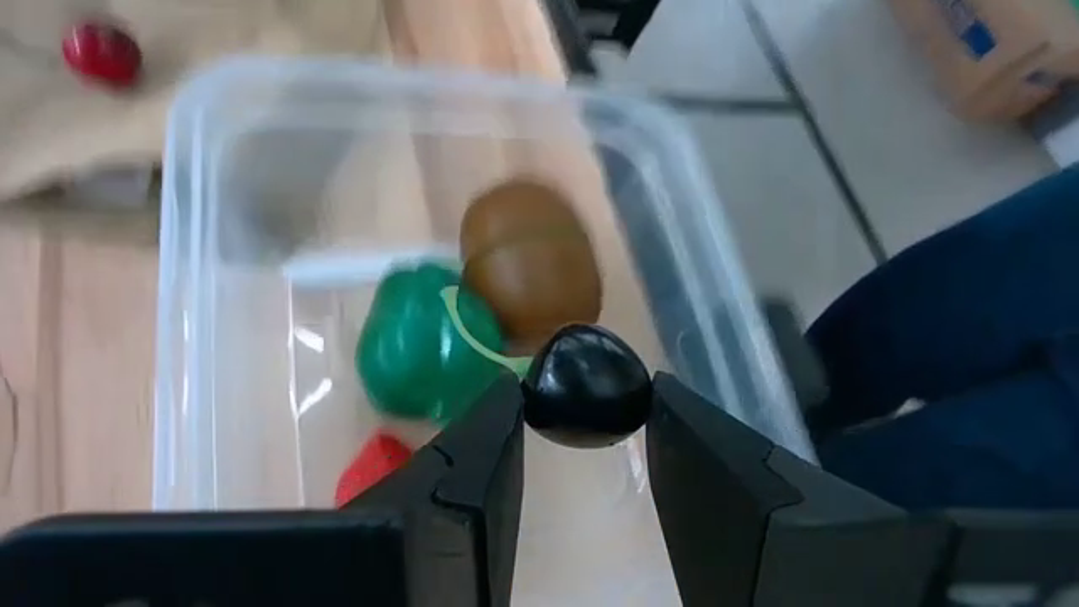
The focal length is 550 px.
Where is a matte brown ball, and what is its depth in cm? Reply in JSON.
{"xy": [531, 262], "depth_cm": 19.5}
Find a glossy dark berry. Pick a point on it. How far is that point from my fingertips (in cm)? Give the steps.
Where the fingertips would meet: pixel (593, 403), depth ≈ 11.0 cm
Glossy dark berry: pixel (587, 386), depth ≈ 10.0 cm
Ahead = object depth − fingertip depth = 10.0 − 11.0 = -1.0 cm
Right of the fingertips ≈ -0.2 cm
Down from the fingertips ≈ -0.5 cm
Total distance = √(ahead² + right² + down²) = √((-1.0)² + (-0.2)² + (-0.5)²) = 1.1 cm
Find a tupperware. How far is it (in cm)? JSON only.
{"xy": [187, 304], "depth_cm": 12.9}
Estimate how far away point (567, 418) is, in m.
0.101
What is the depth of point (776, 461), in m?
0.070
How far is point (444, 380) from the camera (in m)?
0.173
